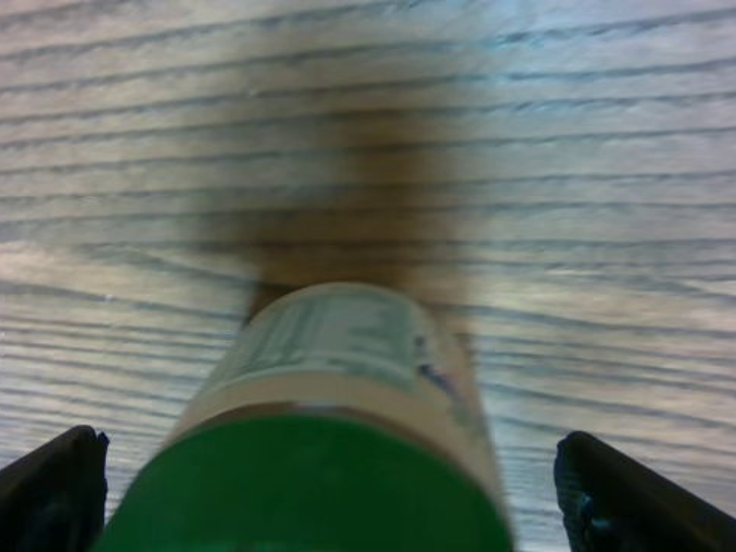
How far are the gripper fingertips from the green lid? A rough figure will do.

Measured at the fingertips, my distance to the green lid is 4 cm.

